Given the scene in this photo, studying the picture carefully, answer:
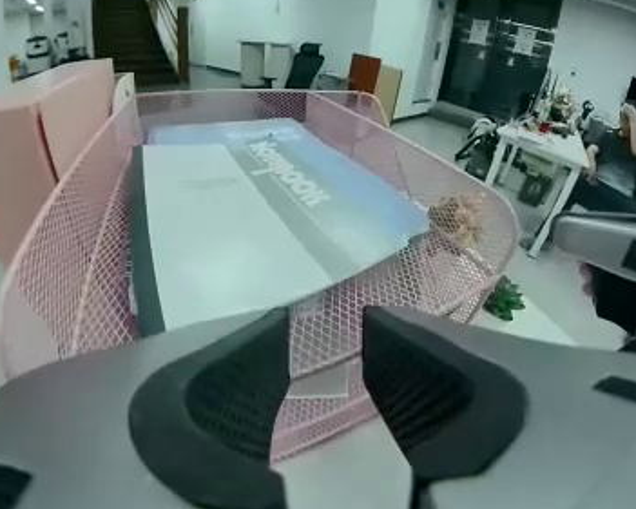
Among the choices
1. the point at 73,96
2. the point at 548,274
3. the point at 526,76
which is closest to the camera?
the point at 73,96

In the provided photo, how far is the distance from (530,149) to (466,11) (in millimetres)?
3977

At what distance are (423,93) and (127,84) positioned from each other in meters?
4.764

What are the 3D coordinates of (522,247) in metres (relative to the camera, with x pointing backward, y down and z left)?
(-1.901, 0.029, -1.610)

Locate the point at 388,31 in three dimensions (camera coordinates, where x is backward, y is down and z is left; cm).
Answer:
(-252.1, -265.9, -88.4)

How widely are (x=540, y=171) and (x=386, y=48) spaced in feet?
7.636

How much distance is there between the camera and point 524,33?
272.1cm

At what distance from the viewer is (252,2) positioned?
10.214 feet

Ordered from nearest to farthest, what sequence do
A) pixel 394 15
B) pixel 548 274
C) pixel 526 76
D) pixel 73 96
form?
1. pixel 73 96
2. pixel 548 274
3. pixel 394 15
4. pixel 526 76

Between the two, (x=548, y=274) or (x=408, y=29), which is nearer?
(x=548, y=274)

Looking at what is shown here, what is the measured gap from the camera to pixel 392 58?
284.2 cm

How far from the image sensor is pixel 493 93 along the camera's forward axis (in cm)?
359.8

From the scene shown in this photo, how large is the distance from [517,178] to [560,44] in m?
2.636

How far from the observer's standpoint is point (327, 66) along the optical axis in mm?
2985

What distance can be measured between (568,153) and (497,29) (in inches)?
145.70

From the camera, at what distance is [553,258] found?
181.9 cm

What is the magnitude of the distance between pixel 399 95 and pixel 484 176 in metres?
1.853

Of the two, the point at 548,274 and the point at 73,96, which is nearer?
the point at 73,96

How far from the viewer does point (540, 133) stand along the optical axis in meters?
1.483

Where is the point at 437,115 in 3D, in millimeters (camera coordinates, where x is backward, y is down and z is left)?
(-4144, -2379, -2161)

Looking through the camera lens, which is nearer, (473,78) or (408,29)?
(408,29)

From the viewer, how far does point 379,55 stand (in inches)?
105.46

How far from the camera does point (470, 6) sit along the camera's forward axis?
293.7cm
